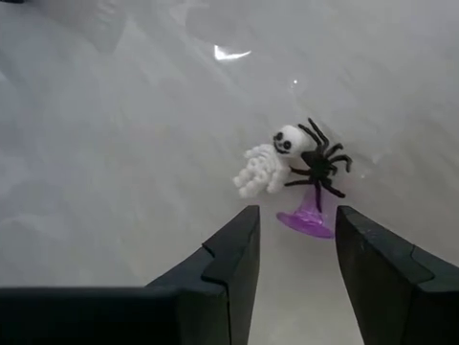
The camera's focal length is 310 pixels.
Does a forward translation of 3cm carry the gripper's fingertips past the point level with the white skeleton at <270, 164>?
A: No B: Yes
B
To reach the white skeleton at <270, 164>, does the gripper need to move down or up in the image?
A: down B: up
B
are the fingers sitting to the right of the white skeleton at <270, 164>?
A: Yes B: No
A
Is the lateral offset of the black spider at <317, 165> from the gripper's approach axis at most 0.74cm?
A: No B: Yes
A
